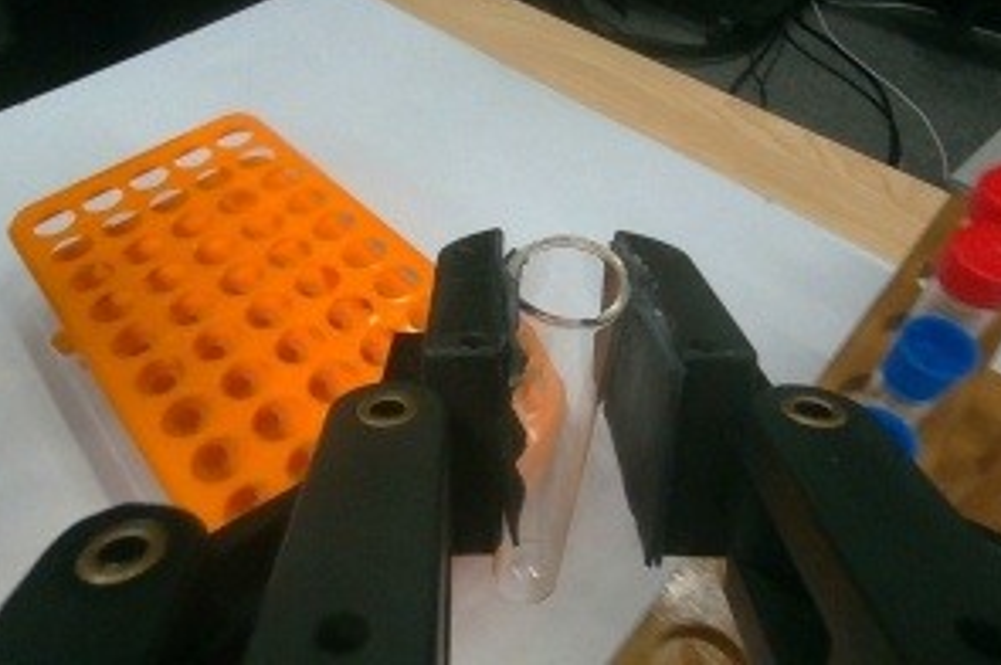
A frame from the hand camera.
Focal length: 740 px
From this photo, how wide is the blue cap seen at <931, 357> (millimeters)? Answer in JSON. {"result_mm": 21}
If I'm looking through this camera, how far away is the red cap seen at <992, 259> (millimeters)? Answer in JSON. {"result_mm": 174}
